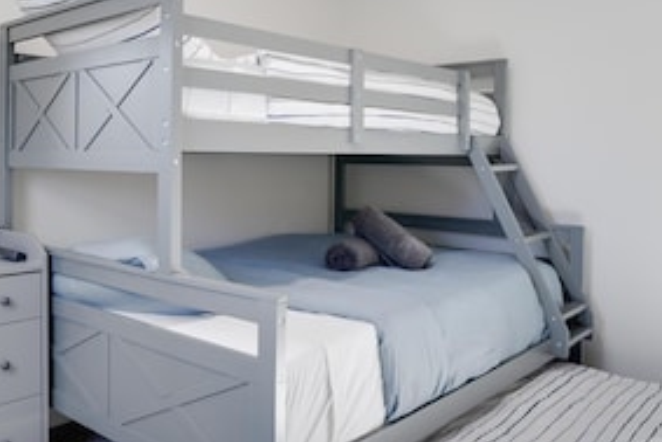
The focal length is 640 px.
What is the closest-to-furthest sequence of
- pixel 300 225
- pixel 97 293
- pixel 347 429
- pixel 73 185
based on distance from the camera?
pixel 347 429, pixel 97 293, pixel 73 185, pixel 300 225

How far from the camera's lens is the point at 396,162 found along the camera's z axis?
373cm

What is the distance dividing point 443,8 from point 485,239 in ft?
4.30

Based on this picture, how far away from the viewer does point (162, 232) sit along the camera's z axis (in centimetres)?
180

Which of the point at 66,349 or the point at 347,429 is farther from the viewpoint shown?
the point at 66,349

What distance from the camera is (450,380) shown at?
2.28 metres

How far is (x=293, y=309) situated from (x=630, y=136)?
184 cm

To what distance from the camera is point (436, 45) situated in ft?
11.7

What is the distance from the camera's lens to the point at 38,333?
227 centimetres

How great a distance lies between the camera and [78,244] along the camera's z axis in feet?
8.83

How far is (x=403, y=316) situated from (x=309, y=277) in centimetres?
61

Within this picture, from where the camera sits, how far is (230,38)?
1.83 m

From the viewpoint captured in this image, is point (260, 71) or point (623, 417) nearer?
point (260, 71)

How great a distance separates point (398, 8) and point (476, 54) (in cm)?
59

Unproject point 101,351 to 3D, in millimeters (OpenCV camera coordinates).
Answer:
(-745, 416, 2136)

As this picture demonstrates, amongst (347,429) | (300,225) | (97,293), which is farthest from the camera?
(300,225)

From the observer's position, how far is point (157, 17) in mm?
1776

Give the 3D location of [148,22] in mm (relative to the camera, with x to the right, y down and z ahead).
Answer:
(-534, -586, 1822)

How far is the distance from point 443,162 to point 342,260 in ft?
3.58

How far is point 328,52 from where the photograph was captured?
7.24 ft

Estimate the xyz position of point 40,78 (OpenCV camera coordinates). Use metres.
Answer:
(-1.04, -0.52, 2.25)

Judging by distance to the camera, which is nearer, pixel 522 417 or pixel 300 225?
pixel 522 417

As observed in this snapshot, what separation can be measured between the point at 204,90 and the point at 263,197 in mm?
1754
